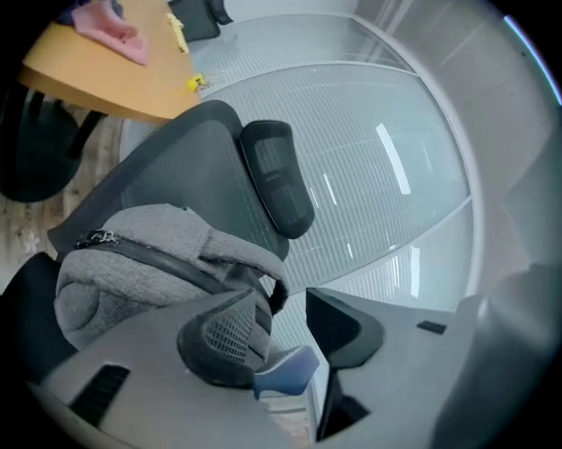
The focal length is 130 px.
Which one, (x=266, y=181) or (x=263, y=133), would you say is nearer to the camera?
(x=263, y=133)

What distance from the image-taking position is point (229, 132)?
25.6 centimetres

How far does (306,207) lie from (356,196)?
0.259 m

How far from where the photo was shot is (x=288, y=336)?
1.883ft

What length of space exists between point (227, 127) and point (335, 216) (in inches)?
18.45

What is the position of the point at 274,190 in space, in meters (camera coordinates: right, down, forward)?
(-0.020, -0.090, 0.358)

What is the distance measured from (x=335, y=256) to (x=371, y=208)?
26.6cm

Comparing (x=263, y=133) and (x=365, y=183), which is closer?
(x=263, y=133)

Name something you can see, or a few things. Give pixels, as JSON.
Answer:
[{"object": "bag", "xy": [148, 262]}]

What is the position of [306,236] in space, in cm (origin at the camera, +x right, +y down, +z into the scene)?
(9.8, 5.3, 52.3)

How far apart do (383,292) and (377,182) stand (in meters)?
0.552

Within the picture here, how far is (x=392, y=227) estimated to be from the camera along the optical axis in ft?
1.695

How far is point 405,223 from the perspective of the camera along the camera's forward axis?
1.683ft

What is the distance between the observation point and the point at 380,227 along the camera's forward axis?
0.518m

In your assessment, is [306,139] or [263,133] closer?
[263,133]

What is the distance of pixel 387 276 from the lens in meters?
0.531

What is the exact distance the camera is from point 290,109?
467 mm

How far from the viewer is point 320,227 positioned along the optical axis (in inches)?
20.44
